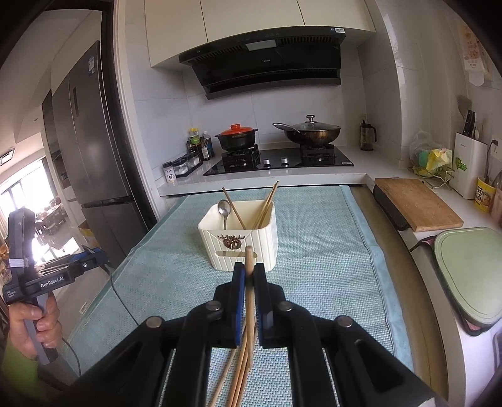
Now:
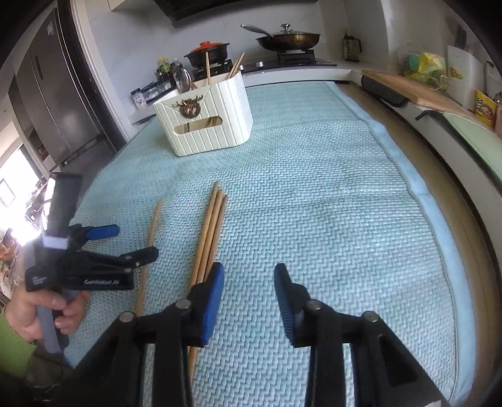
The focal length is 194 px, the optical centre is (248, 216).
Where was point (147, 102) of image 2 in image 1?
[177, 177]
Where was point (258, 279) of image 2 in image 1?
[276, 380]
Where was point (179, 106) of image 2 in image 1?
[223, 239]
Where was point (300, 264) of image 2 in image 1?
hidden
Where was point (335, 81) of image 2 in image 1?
[350, 186]
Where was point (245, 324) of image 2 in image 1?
[267, 403]
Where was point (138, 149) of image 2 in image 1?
[172, 239]
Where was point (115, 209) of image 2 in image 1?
[159, 305]
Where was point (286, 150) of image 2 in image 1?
[303, 285]
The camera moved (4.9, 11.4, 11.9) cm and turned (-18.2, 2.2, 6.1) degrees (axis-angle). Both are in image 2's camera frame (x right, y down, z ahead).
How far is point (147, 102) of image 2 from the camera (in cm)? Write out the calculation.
In image 1: (177, 177)
Lens distortion: too large to triangulate
Depth by eye ≈ 78.5 cm
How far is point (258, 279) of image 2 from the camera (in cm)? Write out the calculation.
In image 1: (276, 380)
Lens distortion: too large to triangulate
Depth by eye ≈ 17.4 cm
